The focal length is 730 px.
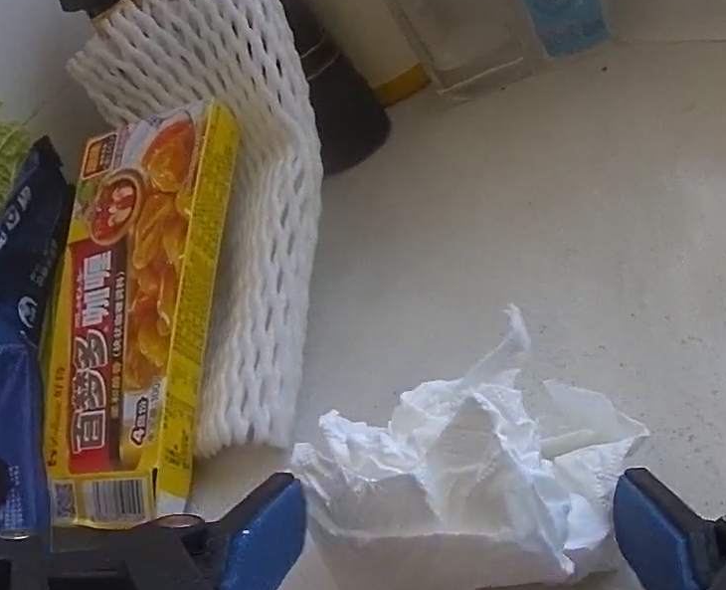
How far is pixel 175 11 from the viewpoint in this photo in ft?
0.98

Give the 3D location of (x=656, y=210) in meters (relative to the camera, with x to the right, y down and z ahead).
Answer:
(0.094, -0.028, 0.230)

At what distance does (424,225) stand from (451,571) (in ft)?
0.60

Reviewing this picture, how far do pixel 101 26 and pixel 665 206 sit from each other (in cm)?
24.0

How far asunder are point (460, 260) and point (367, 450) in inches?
5.45

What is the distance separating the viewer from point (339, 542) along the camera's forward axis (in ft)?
0.44

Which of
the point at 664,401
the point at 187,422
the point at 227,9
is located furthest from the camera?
the point at 227,9

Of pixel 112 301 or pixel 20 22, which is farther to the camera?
pixel 20 22

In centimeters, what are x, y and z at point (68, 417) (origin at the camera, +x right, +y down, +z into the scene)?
(-10.9, 4.4, 25.9)

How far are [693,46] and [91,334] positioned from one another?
27.2 cm

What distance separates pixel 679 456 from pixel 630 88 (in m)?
0.18

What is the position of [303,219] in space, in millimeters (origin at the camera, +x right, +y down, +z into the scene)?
(-21, -26, 264)

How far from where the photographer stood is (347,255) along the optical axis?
0.30 meters

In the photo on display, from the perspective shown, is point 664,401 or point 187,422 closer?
point 664,401

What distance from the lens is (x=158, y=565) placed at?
3.27 inches

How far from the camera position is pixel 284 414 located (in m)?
0.23

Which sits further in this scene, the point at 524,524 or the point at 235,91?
the point at 235,91

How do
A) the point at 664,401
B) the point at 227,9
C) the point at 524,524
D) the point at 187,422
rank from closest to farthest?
the point at 524,524, the point at 664,401, the point at 187,422, the point at 227,9

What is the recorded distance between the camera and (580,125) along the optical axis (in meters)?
0.29

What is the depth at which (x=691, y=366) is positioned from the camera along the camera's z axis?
0.594 ft

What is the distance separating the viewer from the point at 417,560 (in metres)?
0.13

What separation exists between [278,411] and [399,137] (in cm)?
17.2

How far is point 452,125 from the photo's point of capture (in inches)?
13.42
